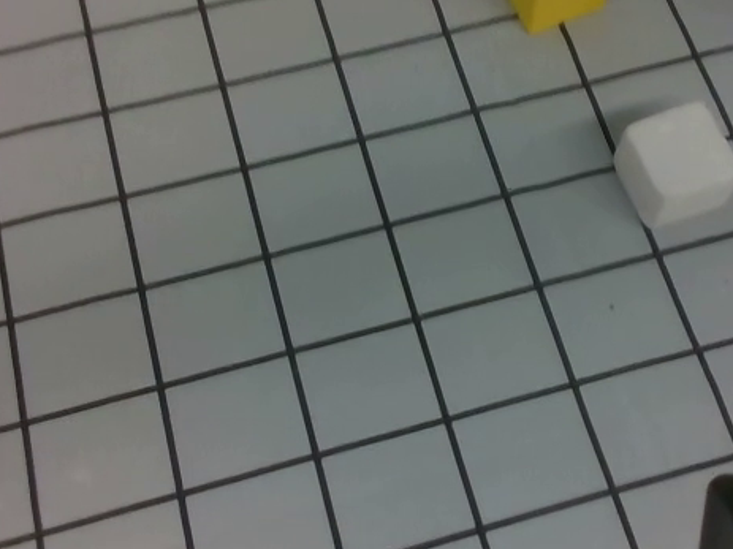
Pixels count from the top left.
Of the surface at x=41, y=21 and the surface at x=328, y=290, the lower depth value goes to the surface at x=328, y=290.
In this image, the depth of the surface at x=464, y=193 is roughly 42.0 cm.
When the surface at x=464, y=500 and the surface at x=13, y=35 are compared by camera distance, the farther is the surface at x=13, y=35.
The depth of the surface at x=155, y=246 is 41.1 cm.
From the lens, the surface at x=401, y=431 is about 37.2 cm away.
